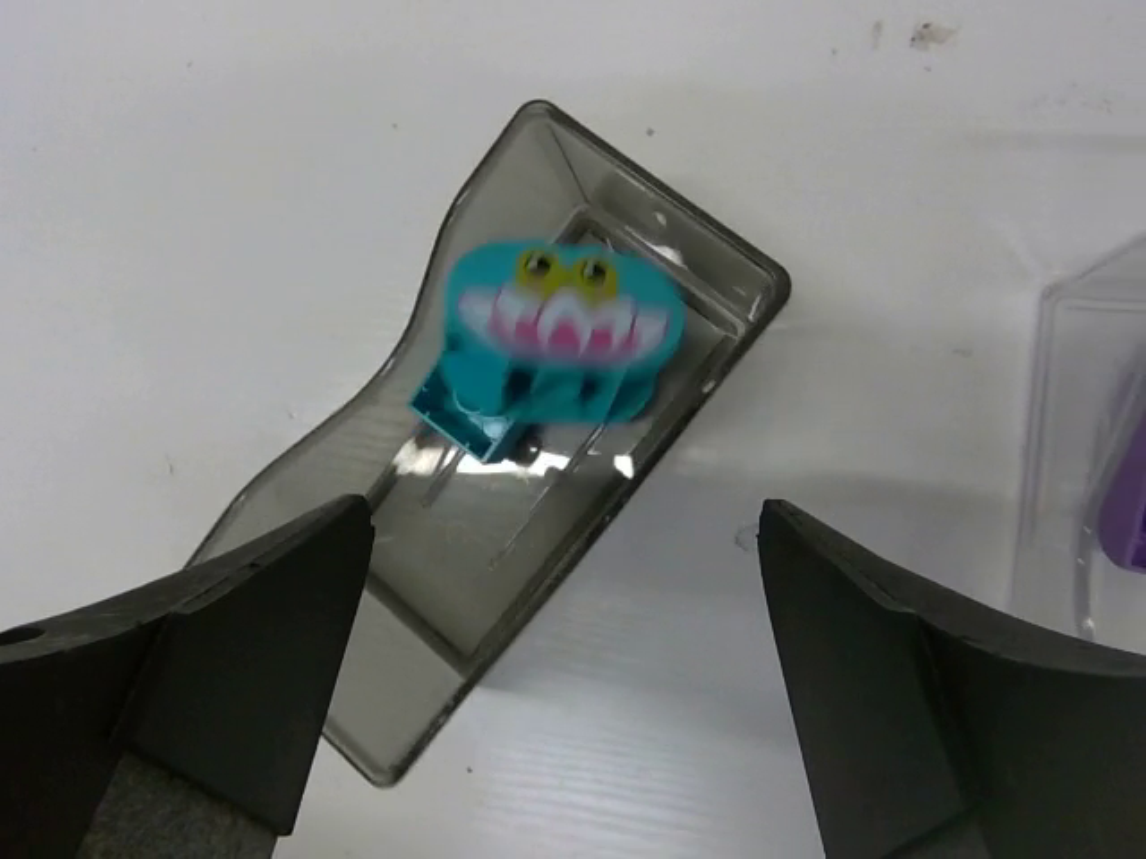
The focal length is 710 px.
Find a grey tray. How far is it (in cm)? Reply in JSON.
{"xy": [475, 544], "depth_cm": 23.5}
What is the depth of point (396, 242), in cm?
24.2
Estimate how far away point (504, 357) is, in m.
0.18
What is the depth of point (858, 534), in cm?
21.3
